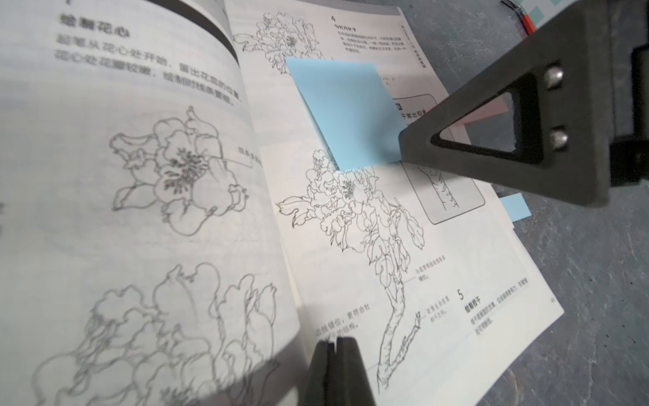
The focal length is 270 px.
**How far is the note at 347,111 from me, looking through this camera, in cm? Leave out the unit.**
18

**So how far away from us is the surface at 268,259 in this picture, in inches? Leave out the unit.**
4

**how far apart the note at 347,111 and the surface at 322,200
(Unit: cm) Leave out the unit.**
7

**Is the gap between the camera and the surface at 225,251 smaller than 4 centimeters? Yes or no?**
No.

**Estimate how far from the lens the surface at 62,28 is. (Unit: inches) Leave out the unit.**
3

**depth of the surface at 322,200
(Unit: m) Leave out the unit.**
0.14

